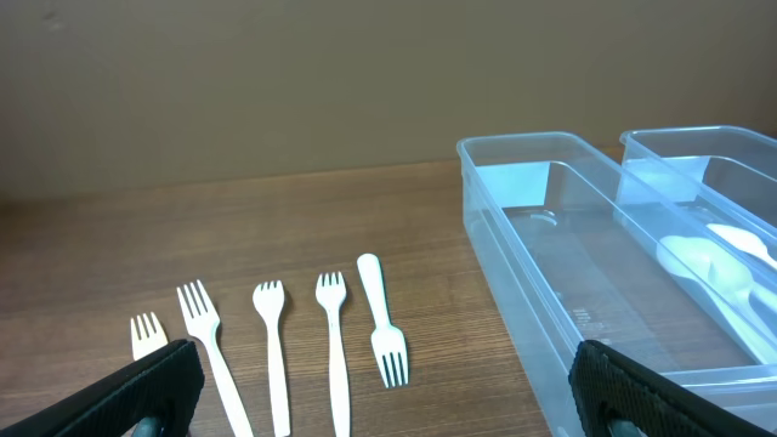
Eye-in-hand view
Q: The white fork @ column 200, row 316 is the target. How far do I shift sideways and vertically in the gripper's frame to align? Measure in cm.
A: Left 17.1 centimeters, then down 16.3 centimeters
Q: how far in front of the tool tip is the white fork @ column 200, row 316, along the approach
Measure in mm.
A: 210 millimeters
